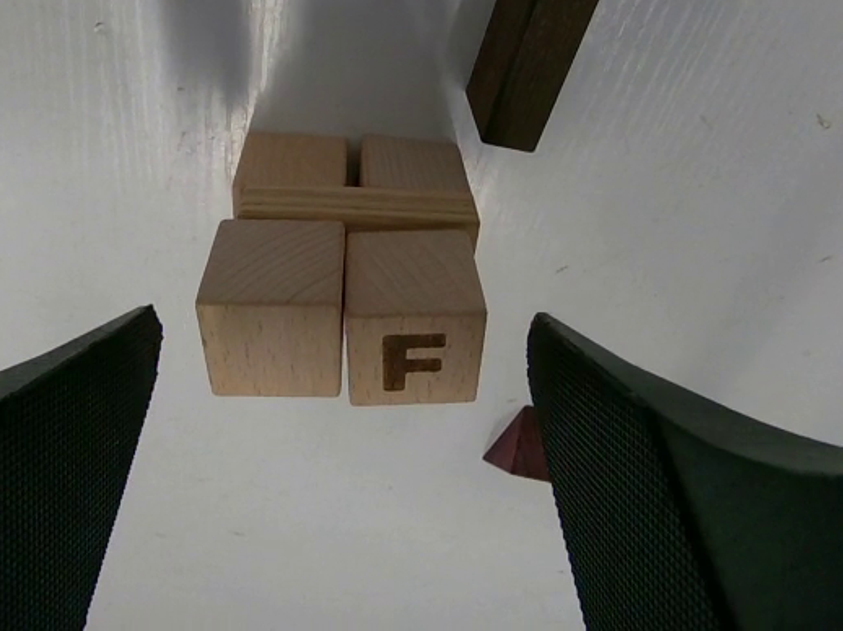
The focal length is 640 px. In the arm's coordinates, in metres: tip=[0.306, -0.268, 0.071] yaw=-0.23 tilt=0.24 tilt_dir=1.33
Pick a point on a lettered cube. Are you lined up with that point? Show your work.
Lettered cube: pixel (412, 340)
Going straight down, the gripper lands at: (340, 320)
Offset right in the picture ≈ 0.016 m
Offset up in the picture ≈ 0.005 m, after correcting for the viewing angle (in raw pixels, the point is below the landing spot)
Picture right, in the arm's axes = (cos(yaw), sin(yaw)) = (cos(-0.23), sin(-0.23)) = (0.974, -0.228)
Picture up, in the arm's axes = (-sin(yaw), cos(yaw)) = (0.228, 0.974)
Move = offset right × picture right + offset up × picture up = 0.016 × (0.974, -0.228) + 0.005 × (0.228, 0.974) = (0.017, 0.001) m
Goal = tip + move = (0.306, -0.268) + (0.017, 0.001) = (0.323, -0.267) m
Distance to move = √(0.017² + 0.001²) = 0.017 m
Lined up (within 0.02 m)? 0.017 < 0.02, so yes
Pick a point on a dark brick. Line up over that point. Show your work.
Dark brick: pixel (547, 5)
Going straight down, the gripper lands at: (340, 320)
Offset right in the picture ≈ 0.045 m
Offset up in the picture ≈ 0.063 m
Picture right, in the arm's axes = (cos(yaw), sin(yaw)) = (cos(-0.23), sin(-0.23)) = (0.974, -0.228)
Picture up, in the arm's axes = (-sin(yaw), cos(yaw)) = (0.228, 0.974)
Move = offset right × picture right + offset up × picture up = 0.045 × (0.974, -0.228) + 0.063 × (0.228, 0.974) = (0.058, 0.051) m
Goal = tip + move = (0.306, -0.268) + (0.058, 0.051) = (0.364, -0.217) m
Distance to move = √(0.058² + 0.051²) = 0.077 m
Already lined up (within 0.02 m)? 0.077 ≥ 0.02, so no
